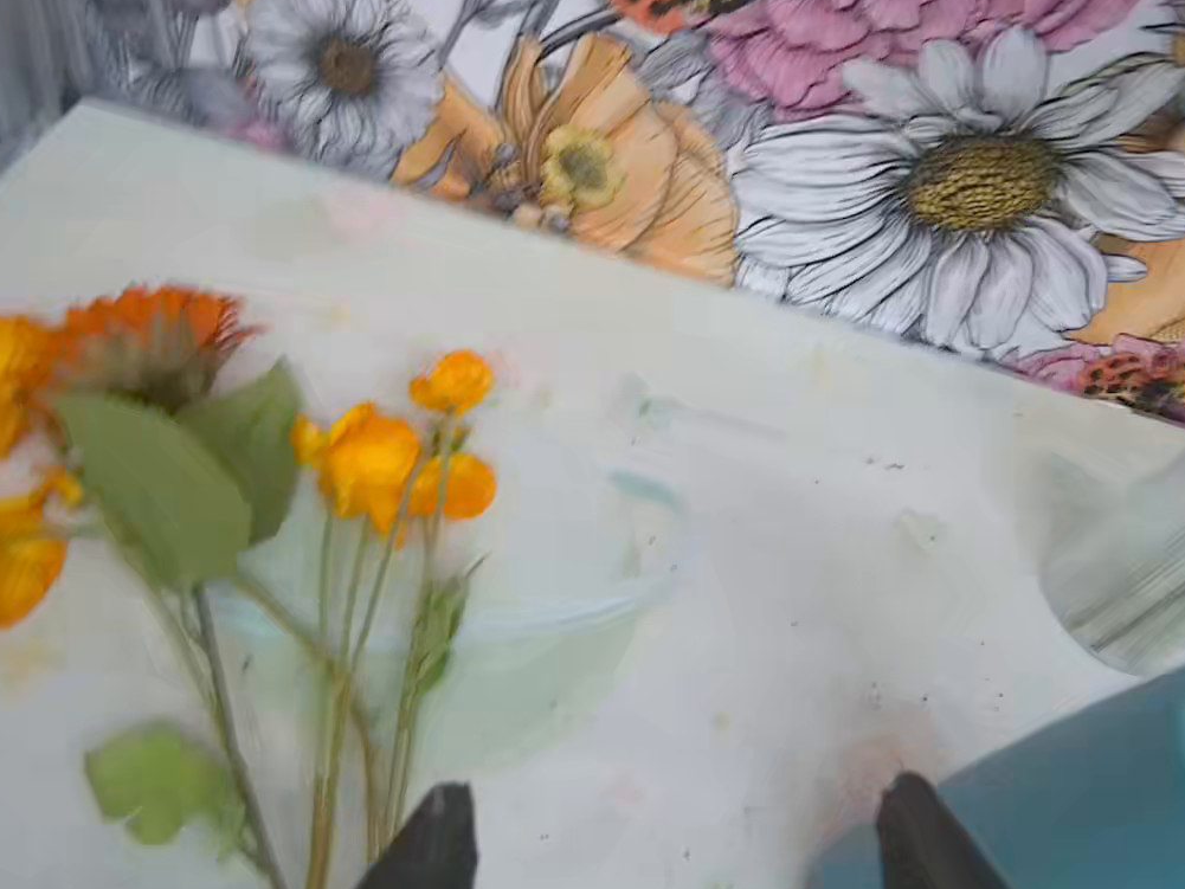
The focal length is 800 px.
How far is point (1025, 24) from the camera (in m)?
0.506
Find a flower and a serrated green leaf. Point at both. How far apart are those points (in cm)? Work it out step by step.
Flower: pixel (343, 60), depth ≈ 54.0 cm
Serrated green leaf: pixel (169, 500), depth ≈ 31.6 cm
Difference across the image ≈ 24.6 cm
Depth difference = 54.0 - 31.6 = 22.4 cm
Distance = sqrt(difference across the image^2 + depth difference^2) = sqrt(24.6^2 + 22.4^2) = 33.3 cm
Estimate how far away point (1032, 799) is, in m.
0.236
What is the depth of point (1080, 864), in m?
0.215
